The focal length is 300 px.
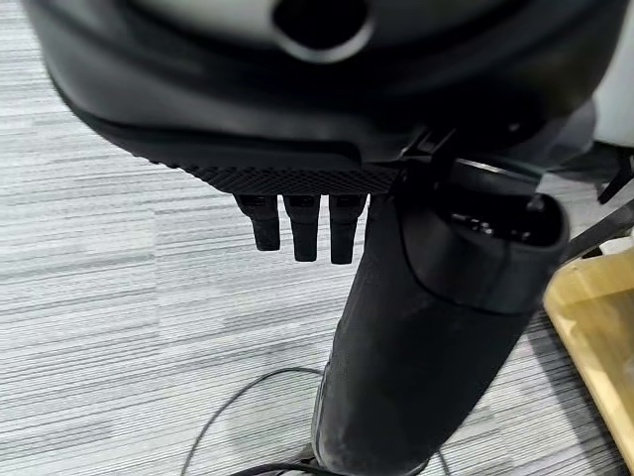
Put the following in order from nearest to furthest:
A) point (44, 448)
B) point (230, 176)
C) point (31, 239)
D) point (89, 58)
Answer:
point (89, 58) < point (230, 176) < point (44, 448) < point (31, 239)

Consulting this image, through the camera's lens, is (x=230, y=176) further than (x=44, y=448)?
No

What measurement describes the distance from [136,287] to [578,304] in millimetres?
802

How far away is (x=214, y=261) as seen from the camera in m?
0.595

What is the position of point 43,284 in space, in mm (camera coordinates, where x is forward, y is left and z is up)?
(536, 519, -61)

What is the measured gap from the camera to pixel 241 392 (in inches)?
19.67

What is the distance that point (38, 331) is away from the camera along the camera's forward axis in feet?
1.644

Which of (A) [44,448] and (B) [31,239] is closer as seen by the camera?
(A) [44,448]

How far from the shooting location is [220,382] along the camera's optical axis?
503 millimetres

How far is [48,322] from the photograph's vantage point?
0.510m

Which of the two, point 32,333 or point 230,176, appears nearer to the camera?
point 230,176

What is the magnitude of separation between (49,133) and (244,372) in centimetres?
71.3

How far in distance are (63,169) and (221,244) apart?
393 millimetres

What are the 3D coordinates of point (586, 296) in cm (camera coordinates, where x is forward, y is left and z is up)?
(54.3, -46.3, -8.3)

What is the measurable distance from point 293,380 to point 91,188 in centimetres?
57.7

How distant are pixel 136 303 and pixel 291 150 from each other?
0.601 meters

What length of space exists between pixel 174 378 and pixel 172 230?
0.934ft

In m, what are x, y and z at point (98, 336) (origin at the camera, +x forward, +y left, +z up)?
(0.510, 0.396, -0.147)

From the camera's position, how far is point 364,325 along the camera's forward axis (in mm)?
73

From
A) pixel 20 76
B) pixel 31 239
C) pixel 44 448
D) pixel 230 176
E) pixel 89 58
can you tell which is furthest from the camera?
pixel 20 76

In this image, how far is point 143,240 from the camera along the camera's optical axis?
1.954ft

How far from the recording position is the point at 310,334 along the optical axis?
0.556 m

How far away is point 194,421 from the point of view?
474 millimetres
